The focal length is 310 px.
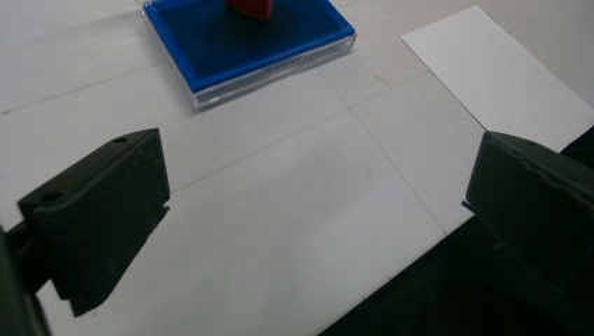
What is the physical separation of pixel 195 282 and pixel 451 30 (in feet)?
0.966

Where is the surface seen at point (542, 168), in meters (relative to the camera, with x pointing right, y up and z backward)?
(0.055, 0.000, -0.067)

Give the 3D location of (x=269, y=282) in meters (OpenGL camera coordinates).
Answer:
(-0.015, -0.061, -0.163)

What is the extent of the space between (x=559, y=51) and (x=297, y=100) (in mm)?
269

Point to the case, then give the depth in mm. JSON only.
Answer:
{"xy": [244, 42], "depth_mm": 212}

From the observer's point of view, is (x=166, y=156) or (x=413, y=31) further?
(x=413, y=31)

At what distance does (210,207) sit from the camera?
17.5 centimetres

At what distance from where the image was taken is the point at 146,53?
0.213 meters

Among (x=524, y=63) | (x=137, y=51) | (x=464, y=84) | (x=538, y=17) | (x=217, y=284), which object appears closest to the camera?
(x=217, y=284)

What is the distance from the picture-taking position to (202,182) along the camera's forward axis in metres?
0.180

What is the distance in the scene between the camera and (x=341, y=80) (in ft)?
0.758

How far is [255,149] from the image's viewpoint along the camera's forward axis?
19.5 centimetres

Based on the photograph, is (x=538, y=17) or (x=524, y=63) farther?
(x=538, y=17)

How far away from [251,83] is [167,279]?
135 mm

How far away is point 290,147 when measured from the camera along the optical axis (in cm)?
19.9

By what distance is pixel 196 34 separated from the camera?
20.9 cm

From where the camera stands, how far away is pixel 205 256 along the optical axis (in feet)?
0.535

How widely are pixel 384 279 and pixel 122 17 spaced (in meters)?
0.256
